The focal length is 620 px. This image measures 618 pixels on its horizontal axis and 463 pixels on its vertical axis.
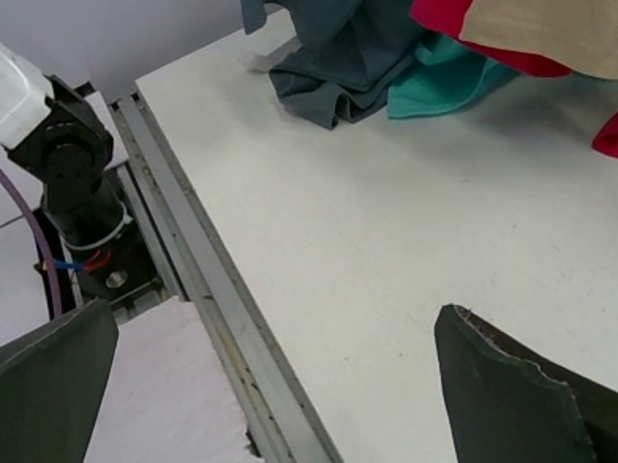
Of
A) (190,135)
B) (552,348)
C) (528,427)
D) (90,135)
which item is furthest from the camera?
(190,135)

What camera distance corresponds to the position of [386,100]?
62.9cm

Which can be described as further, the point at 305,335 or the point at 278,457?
the point at 305,335

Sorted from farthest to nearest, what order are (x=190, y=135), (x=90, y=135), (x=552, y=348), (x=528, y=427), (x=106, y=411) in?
(x=190, y=135) > (x=90, y=135) > (x=106, y=411) > (x=552, y=348) > (x=528, y=427)

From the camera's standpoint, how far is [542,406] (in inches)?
3.53

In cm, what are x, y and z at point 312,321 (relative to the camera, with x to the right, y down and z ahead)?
(0.2, 6.8, 46.6)

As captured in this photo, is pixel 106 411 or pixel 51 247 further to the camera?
pixel 51 247

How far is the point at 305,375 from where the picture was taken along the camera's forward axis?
0.434 metres

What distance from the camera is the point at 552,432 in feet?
0.283

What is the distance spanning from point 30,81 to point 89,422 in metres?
0.410

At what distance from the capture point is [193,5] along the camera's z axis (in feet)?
2.746

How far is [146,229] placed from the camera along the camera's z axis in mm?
604

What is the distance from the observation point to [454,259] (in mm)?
472

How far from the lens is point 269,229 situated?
21.65 inches

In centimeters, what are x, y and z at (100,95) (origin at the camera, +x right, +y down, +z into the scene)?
(-27.5, -17.9, 81.5)

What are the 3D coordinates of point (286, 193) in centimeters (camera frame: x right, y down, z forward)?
(-2.1, -3.5, 57.8)

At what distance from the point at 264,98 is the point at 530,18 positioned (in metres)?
0.349

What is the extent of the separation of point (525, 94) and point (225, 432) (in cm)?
41.0

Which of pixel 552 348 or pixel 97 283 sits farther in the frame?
pixel 97 283

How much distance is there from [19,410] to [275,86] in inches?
23.15

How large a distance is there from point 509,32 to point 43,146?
0.363m

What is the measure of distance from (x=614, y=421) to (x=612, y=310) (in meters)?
0.363

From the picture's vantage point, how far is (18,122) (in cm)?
47.4
